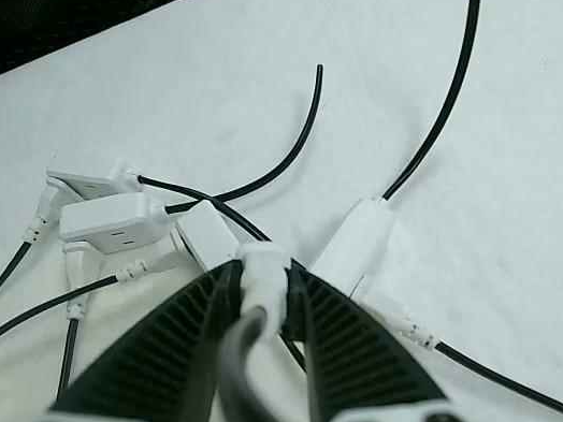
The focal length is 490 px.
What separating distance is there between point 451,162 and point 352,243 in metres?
0.074

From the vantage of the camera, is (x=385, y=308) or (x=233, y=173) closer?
(x=385, y=308)

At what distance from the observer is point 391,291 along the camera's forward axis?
22.2 cm

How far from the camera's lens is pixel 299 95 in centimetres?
29.3

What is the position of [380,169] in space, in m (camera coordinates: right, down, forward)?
(0.051, -0.022, 0.254)

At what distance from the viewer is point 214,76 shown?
1.053 ft

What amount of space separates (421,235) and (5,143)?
0.292 metres

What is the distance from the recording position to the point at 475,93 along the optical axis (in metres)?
0.261

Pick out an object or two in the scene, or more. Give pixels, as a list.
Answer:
- small plug (264, 258)

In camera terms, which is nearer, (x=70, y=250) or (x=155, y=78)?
(x=70, y=250)

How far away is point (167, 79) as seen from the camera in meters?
0.332

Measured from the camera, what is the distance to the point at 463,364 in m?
0.195

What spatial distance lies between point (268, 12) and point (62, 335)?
24.4 centimetres

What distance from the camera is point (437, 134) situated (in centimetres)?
25.1

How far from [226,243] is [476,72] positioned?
0.544ft

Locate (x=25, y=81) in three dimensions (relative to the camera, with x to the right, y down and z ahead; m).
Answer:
(-0.200, -0.101, 0.375)

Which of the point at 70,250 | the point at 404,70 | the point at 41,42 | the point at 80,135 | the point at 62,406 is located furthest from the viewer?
the point at 41,42

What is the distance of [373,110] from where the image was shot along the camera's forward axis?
0.273m
